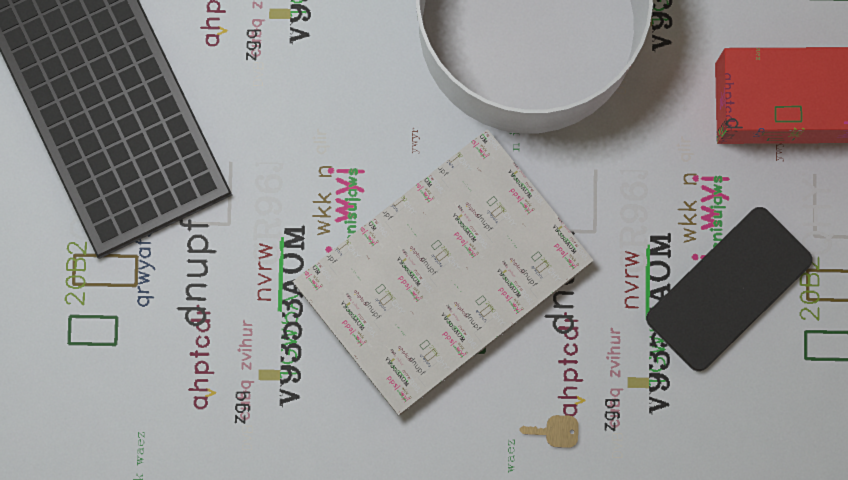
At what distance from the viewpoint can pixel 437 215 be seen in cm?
208.5

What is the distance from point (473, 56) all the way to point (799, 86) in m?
0.29

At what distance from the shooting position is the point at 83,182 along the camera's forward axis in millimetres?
2097

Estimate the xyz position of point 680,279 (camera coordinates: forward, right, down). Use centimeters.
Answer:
(210.2, 22.5, 3.5)

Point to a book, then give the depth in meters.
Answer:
[443,272], 2.079 meters

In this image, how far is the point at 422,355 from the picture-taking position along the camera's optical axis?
81.48 inches

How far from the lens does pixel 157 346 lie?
2.09 m

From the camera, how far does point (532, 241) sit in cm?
208.3

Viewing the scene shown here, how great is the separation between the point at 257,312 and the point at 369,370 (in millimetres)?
114

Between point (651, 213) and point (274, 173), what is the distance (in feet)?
1.10

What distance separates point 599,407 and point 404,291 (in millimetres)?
198

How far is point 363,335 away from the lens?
6.796ft

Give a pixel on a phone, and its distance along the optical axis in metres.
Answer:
[729,289], 2.093 metres

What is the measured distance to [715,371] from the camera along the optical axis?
2.09m

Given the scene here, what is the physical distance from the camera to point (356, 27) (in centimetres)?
213.0

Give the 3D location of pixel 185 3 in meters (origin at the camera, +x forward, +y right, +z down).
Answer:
(2.132, -0.212, -0.211)
